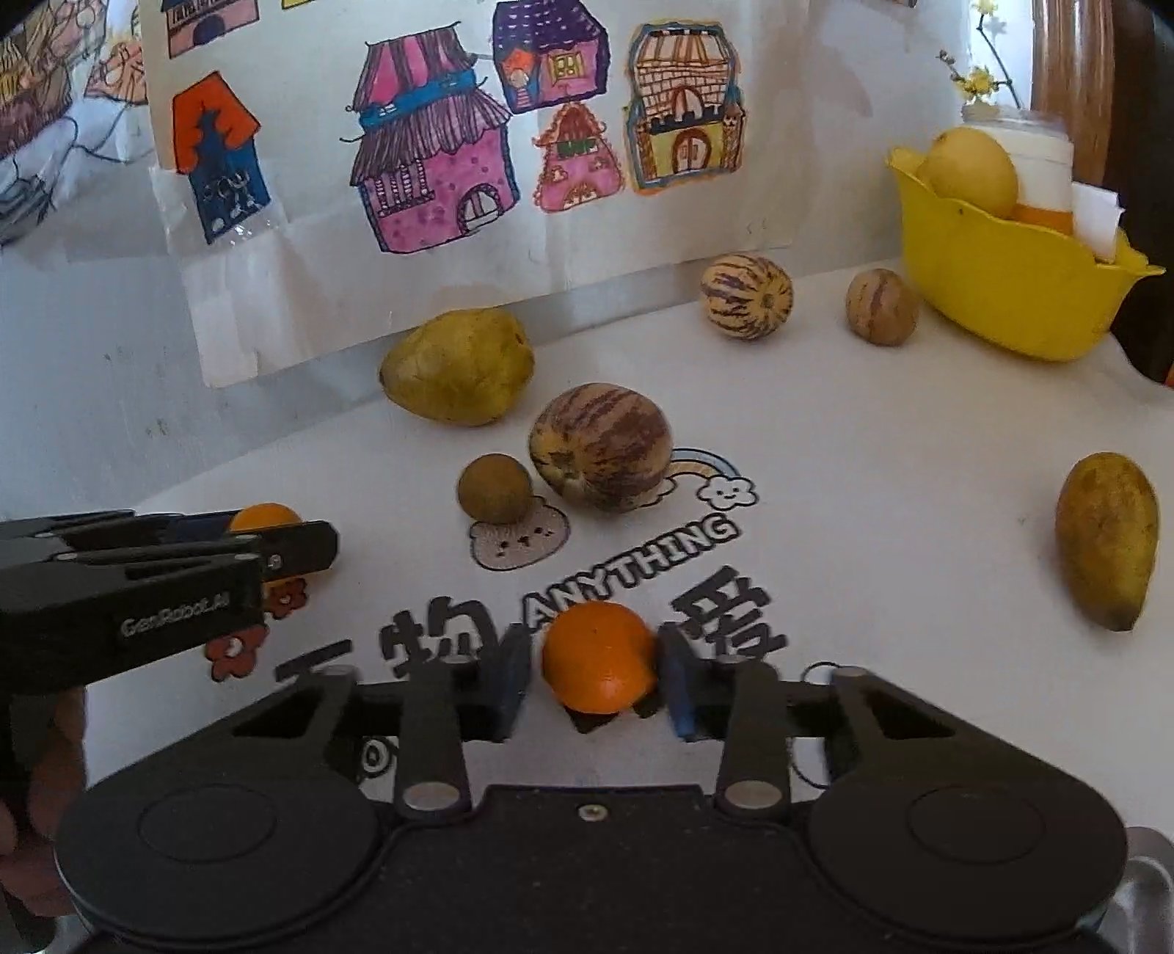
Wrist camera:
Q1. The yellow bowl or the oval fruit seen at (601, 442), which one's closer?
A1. The oval fruit.

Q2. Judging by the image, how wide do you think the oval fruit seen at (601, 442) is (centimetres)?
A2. 5.2 centimetres.

